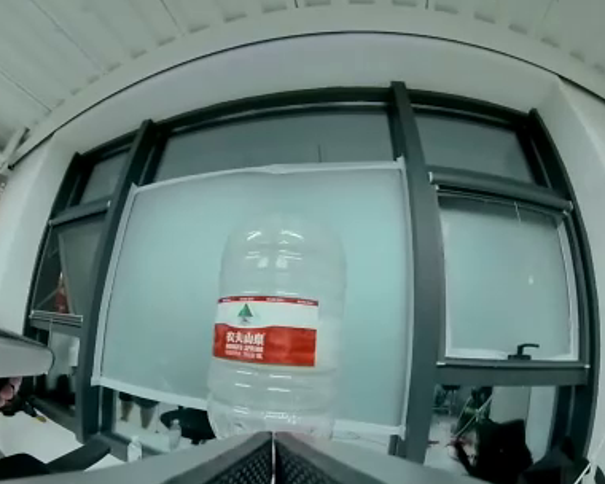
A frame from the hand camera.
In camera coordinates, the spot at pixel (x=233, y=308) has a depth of 0.35 m.
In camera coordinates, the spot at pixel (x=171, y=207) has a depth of 1.23 m.
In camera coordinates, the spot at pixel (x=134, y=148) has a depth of 1.38 m.
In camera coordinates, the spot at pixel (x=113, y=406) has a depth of 0.93 m.
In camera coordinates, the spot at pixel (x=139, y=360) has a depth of 0.93 m.
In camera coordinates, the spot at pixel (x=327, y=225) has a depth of 1.07 m.
